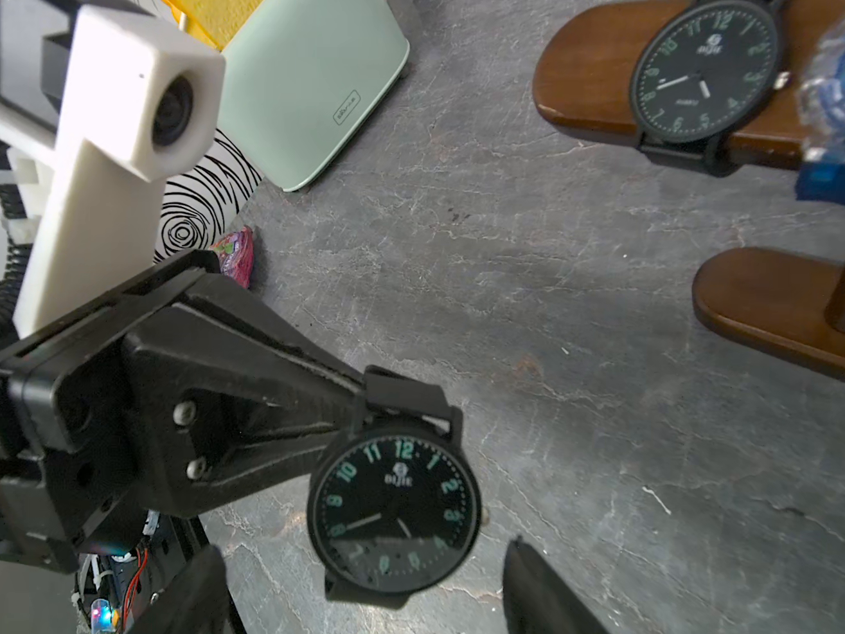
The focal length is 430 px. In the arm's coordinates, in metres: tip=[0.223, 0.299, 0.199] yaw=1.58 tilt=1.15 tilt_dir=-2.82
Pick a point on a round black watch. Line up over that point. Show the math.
Round black watch: pixel (393, 508)
Spot straight below the gripper: (372, 565)
Gap right in the picture ≈ 0.008 m
Gap up in the picture ≈ 0.010 m
Picture right, in the arm's axes = (cos(yaw), sin(yaw)) = (cos(1.58), sin(1.58)) = (-0.009, 1.000)
Picture up, in the arm's axes = (-sin(yaw), cos(yaw)) = (-1.000, -0.009)
Move = gap right × picture right + gap up × picture up = 0.008 × (-0.009, 1.000) + 0.010 × (-1.000, -0.009) = (-0.010, 0.008) m
Goal = tip + move = (0.223, 0.299) + (-0.010, 0.008) = (0.213, 0.307) m
Distance to move = √((-0.010)² + 0.008²) = 0.013 m
Lined up before moving (within 0.02 m)? 0.013 < 0.02, so yes
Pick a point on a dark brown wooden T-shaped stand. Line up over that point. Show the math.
Dark brown wooden T-shaped stand: pixel (838, 315)
Spot straight below the gripper: (372, 565)
Gap right in the picture ≈ 0.144 m
Gap up in the picture ≈ 0.100 m
Picture right, in the arm's axes = (cos(yaw), sin(yaw)) = (cos(1.58), sin(1.58)) = (-0.009, 1.000)
Picture up, in the arm's axes = (-sin(yaw), cos(yaw)) = (-1.000, -0.009)
Move = gap right × picture right + gap up × picture up = 0.144 × (-0.009, 1.000) + 0.100 × (-1.000, -0.009) = (-0.101, 0.143) m
Goal = tip + move = (0.223, 0.299) + (-0.101, 0.143) = (0.122, 0.442) m
Distance to move = √((-0.101)² + 0.143²) = 0.175 m
Lined up before moving (within 0.02 m)? 0.175 ≥ 0.02, so no
